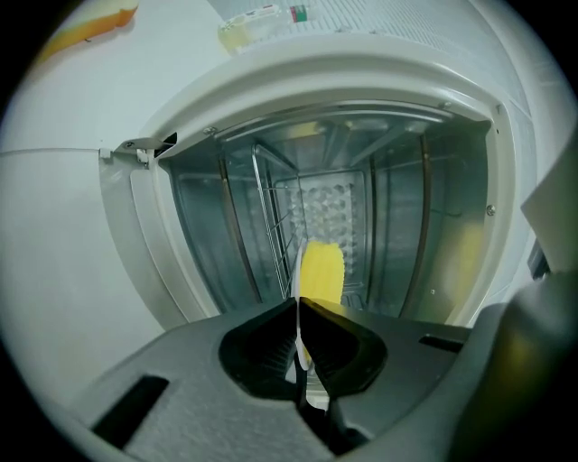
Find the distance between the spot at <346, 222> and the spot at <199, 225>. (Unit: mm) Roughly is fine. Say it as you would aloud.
two hundred seventy millimetres

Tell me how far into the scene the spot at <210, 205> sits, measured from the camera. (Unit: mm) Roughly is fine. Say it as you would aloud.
one hundred fifteen millimetres

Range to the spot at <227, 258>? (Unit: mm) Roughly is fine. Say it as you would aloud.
one hundred thirty-three millimetres

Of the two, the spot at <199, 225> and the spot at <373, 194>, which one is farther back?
the spot at <373, 194>

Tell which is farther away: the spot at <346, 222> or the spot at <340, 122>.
the spot at <346, 222>

